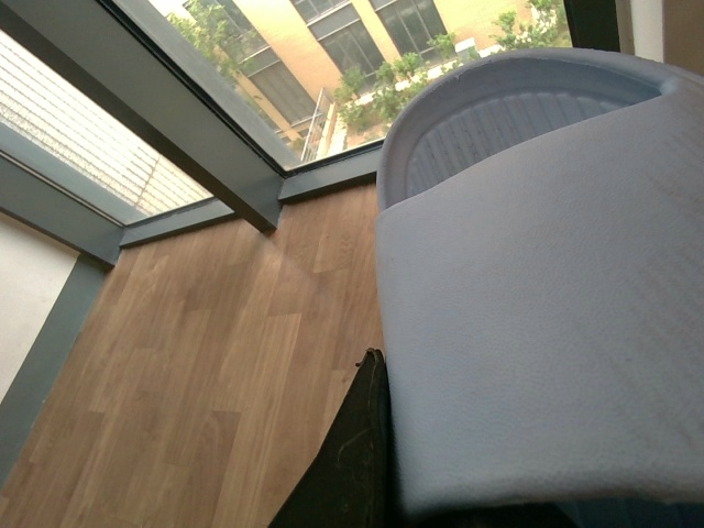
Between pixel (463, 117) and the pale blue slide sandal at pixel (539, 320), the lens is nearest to the pale blue slide sandal at pixel (539, 320).
